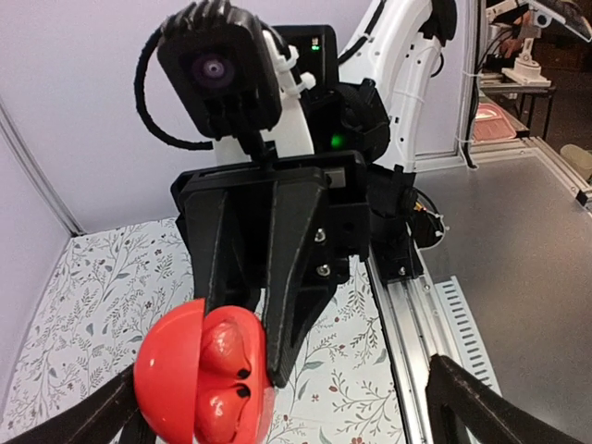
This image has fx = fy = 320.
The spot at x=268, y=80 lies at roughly ten centimetres from the camera.
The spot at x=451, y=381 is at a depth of eight centimetres.
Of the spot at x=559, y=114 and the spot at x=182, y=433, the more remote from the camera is the spot at x=559, y=114.
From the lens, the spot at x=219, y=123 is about twelve centimetres away.
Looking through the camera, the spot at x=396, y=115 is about thirty-eight centimetres away.
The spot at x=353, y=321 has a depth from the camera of forty-two centimetres.
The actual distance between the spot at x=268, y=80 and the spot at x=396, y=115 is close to thirty-three centimetres.
